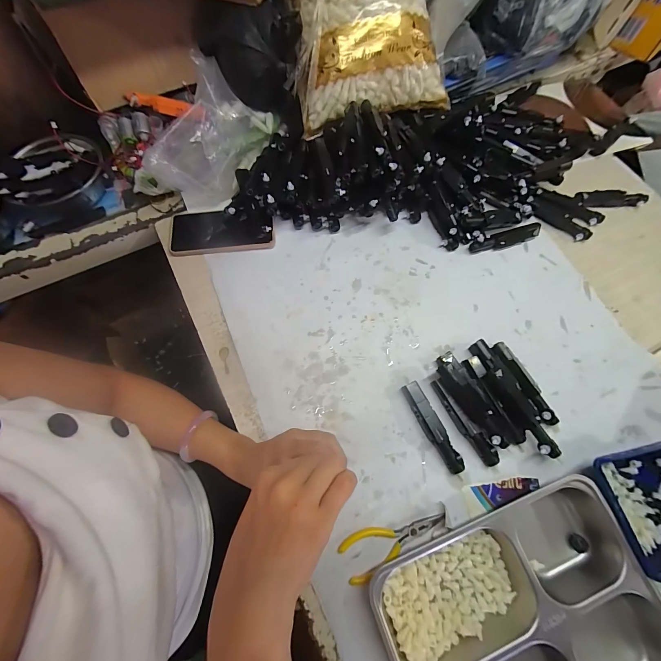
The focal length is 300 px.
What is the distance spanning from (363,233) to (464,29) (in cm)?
38.4

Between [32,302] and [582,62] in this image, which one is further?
[32,302]

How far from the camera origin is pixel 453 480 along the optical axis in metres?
0.370

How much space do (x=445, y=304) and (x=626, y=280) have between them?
0.295 metres

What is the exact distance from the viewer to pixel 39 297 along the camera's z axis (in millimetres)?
795

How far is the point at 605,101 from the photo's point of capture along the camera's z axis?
0.657m

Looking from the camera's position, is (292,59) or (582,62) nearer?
(292,59)

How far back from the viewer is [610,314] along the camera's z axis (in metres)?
0.456

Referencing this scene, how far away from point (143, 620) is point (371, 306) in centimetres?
39.6

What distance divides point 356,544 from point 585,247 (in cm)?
57.1

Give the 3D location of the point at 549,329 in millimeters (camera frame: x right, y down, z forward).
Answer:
(329, -1, 449)

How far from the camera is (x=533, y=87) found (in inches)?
24.20

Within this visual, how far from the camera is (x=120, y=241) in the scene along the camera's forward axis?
0.507 m

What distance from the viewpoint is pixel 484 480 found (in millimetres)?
369

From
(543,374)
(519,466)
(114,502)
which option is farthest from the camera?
(543,374)

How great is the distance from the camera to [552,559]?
344mm

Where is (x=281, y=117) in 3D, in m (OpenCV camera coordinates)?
(-0.084, -0.368, 0.517)

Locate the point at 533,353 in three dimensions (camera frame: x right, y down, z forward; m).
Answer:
(0.297, 0.033, 0.439)

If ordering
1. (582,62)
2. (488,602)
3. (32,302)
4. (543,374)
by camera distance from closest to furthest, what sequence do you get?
(488,602)
(543,374)
(582,62)
(32,302)

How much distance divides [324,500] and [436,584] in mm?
235

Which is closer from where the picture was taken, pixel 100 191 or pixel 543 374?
pixel 543 374

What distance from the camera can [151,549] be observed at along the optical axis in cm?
23.0

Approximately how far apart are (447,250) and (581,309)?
0.218 m
